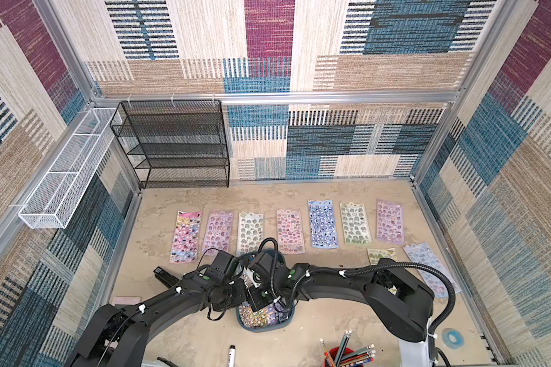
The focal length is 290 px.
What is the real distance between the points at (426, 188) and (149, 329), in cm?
116.2
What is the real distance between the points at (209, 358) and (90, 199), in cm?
62.2
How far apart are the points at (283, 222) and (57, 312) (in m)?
0.739
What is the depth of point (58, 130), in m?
0.810
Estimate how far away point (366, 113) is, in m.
1.040
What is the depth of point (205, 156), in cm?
116.8
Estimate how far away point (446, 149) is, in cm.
107.0
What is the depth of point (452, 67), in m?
0.908
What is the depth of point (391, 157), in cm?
119.6
